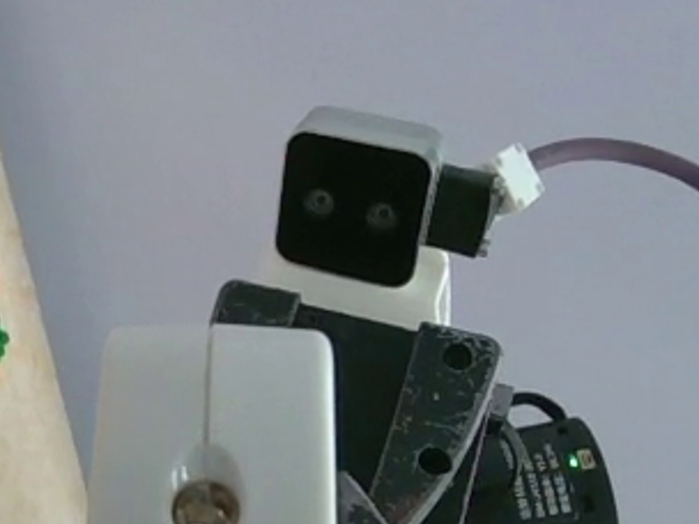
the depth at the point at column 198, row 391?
Roughly 8.4 centimeters.

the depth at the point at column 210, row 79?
Roughly 90.7 centimeters.

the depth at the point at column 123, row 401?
Roughly 8.3 centimeters.

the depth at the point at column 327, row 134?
Roughly 27.7 centimeters.

